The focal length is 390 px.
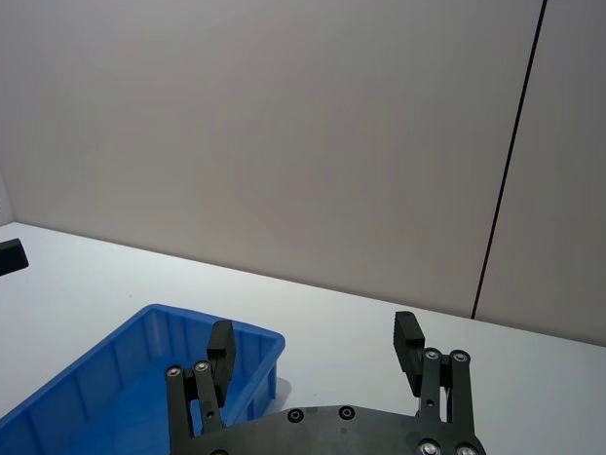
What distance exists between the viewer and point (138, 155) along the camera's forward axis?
0.687m

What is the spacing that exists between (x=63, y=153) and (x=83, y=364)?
545 millimetres

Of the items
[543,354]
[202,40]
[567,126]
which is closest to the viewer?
[567,126]

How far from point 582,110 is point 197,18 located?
52.4cm

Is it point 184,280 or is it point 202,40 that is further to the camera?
point 184,280

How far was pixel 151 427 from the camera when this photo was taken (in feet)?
1.238

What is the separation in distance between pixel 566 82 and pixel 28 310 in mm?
762

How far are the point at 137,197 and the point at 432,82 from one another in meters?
0.545

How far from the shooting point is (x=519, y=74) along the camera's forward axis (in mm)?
445

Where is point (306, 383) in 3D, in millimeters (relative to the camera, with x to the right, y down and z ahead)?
(4, 180, 441)

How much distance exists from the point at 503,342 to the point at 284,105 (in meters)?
0.450

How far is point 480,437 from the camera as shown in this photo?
0.377m

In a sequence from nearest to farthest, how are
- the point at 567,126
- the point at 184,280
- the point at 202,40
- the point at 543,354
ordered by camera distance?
the point at 567,126
the point at 543,354
the point at 202,40
the point at 184,280

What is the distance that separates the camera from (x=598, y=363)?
1.559ft

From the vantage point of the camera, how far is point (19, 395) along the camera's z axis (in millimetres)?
414

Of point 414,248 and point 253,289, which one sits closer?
point 414,248

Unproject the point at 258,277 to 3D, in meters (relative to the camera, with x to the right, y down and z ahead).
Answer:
(-0.077, 0.086, 0.665)

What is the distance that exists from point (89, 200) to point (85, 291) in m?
0.247

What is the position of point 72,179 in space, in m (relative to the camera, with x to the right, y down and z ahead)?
(-0.465, -0.096, 0.768)

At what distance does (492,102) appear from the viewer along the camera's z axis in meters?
0.465

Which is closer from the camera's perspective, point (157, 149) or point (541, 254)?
point (541, 254)

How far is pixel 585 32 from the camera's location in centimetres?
41.0

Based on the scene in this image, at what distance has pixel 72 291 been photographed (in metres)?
0.601
